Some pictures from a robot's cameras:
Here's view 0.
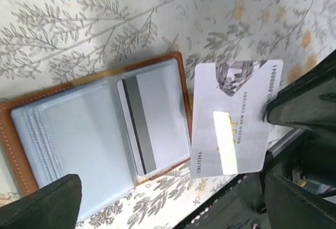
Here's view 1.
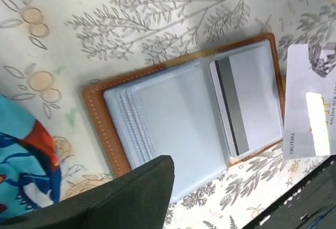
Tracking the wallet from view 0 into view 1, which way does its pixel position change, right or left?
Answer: right
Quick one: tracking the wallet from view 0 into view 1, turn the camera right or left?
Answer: right
